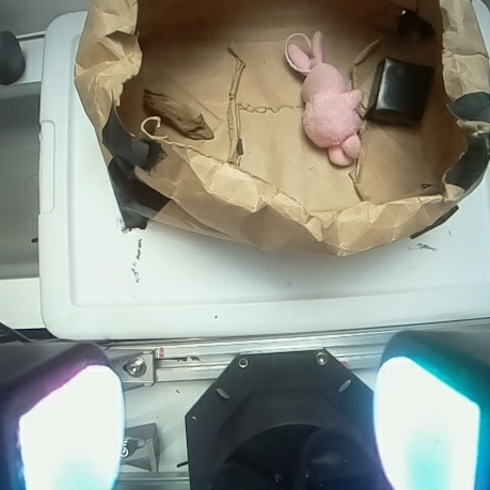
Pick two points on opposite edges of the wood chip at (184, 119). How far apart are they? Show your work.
True size: about 6.6 cm
Edges: (144, 92), (213, 138)
Size in pixels = sqrt((213 - 144)^2 + (138 - 92)^2) = 83 px
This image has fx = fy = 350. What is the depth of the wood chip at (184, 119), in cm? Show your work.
Depth = focal length * true size / size in pixels = 350 * 6.6 / 83 = 27.8 cm
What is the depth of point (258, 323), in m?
0.286
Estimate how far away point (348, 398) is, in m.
0.258
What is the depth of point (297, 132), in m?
0.298
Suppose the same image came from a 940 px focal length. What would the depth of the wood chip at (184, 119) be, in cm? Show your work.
Depth = focal length * true size / size in pixels = 940 * 6.6 / 83 = 74.7 cm
